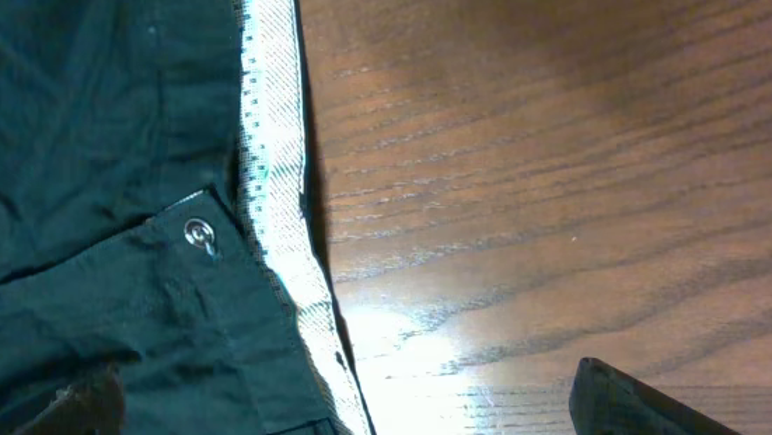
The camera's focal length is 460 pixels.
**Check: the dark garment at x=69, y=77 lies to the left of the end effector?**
yes

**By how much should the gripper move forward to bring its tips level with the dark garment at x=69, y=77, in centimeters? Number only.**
17.7

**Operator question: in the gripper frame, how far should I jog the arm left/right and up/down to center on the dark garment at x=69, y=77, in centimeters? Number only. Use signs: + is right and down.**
-14.6, -4.6

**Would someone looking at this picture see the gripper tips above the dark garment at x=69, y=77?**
no

